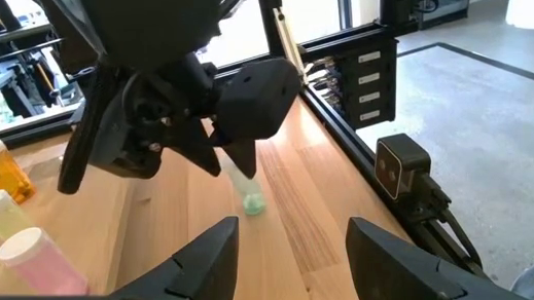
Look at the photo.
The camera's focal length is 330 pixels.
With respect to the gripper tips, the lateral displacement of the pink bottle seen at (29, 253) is 16cm left.
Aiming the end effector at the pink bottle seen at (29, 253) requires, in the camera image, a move down.
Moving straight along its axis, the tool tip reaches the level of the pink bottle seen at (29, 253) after 8cm.
